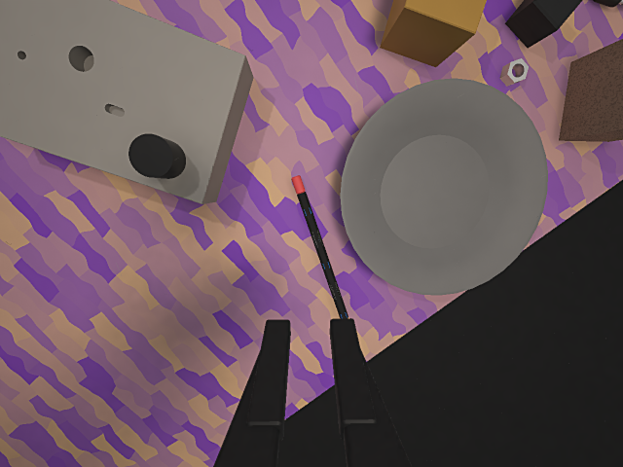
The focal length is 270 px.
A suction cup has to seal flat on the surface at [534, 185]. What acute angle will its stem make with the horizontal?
63°
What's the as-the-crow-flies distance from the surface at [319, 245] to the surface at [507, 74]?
8 inches
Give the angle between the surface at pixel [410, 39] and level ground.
90°
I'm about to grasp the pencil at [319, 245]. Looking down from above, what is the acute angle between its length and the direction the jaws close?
72°
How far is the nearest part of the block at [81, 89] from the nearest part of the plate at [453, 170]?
4 inches
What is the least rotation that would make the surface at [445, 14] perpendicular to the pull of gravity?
0°
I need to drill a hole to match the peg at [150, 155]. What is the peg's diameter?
1 inch
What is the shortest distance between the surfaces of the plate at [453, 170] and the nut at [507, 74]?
1 inch
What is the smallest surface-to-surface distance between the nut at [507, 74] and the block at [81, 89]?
8 inches
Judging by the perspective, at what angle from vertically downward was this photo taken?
10°
